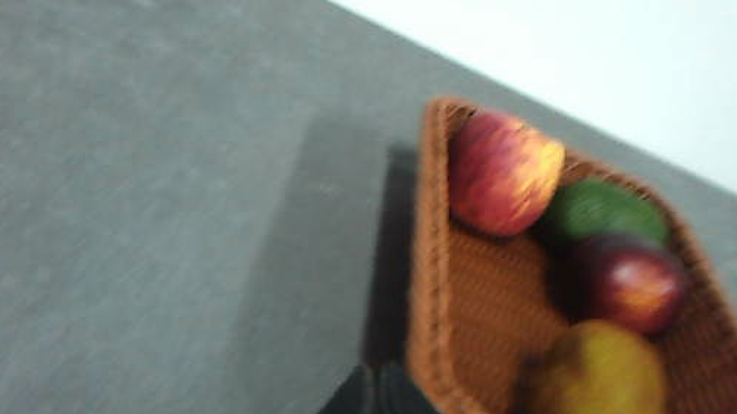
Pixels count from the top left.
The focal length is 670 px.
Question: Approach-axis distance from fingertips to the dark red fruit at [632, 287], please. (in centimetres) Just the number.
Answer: 21.9

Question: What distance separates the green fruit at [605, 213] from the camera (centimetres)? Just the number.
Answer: 41.3

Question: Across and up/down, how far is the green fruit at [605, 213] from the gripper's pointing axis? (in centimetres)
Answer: right 13.9 and down 6.8

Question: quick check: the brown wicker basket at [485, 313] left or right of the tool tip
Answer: right

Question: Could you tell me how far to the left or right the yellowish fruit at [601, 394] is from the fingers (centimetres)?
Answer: right 9.0

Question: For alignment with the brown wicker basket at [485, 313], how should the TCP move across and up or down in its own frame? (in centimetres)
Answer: right 5.7 and down 10.0

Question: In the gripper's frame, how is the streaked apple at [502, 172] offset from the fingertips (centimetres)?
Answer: right 7.1, down 3.6 and forward 26.6

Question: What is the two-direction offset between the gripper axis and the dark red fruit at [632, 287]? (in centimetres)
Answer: right 13.5 and down 8.6

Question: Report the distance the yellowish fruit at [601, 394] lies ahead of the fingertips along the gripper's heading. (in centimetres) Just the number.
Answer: 12.6

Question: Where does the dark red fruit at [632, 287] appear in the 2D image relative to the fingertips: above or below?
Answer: above

